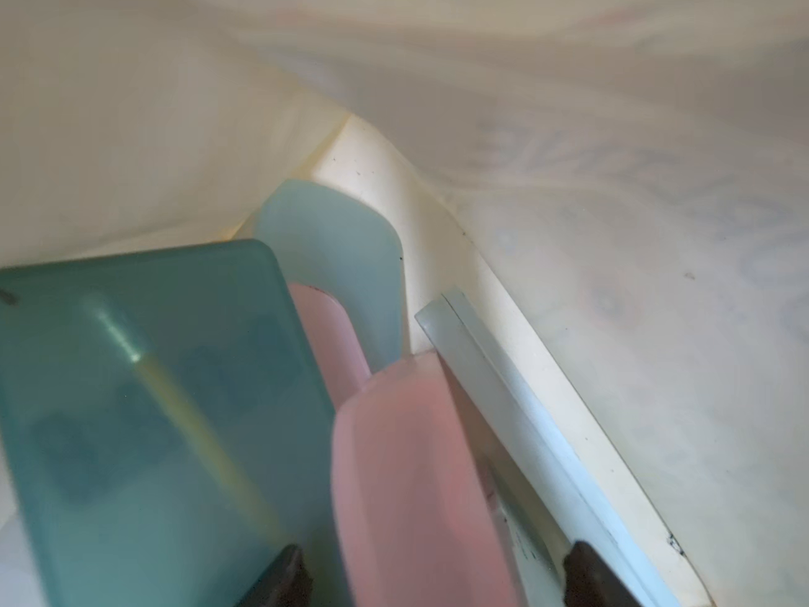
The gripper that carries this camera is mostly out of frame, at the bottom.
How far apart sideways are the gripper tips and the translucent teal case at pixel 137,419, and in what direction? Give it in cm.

6.5 centimeters to the left, approximately.

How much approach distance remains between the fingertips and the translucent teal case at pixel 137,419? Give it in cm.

0.9 centimeters.

